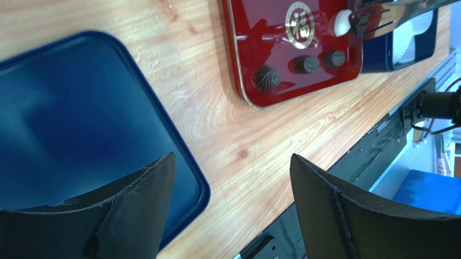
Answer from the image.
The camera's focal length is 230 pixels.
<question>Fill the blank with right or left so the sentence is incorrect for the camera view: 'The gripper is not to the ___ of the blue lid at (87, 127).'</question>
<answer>right</answer>
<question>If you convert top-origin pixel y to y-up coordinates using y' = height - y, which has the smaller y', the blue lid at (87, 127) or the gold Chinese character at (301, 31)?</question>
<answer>the blue lid</answer>
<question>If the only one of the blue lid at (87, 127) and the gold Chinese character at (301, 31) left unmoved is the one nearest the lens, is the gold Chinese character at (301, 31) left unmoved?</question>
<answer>no</answer>
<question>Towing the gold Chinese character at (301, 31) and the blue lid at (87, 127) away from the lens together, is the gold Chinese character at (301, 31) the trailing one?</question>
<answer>no</answer>
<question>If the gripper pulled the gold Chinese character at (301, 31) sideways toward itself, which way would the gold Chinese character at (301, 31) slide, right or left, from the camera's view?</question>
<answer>left</answer>
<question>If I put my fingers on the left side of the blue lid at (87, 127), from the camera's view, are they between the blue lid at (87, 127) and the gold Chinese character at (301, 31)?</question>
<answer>no</answer>
